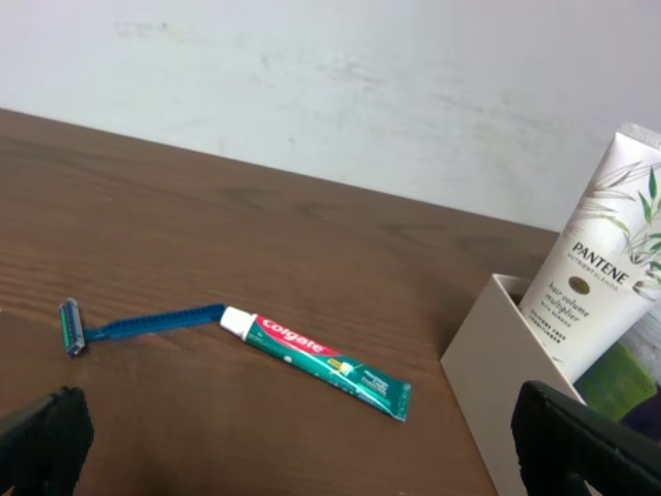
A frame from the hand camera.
Suppose the robot is aiming for the razor @ (145, 324) but is positioned above the tube @ (647, 226) by mistake. To fix this, should it move right or left? Answer in JSON.
Answer: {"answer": "left"}
An arm moving in from the image's left side grabs the first object it reaches horizontally. Which is it, the bottle @ (650, 385) or the razor @ (145, 324)? Answer in JSON.
Answer: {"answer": "the razor"}
If this photo were mirrored horizontally, on which side of the bottle @ (650, 385) would the gripper appear, left or right? Answer in JSON.
Answer: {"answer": "right"}
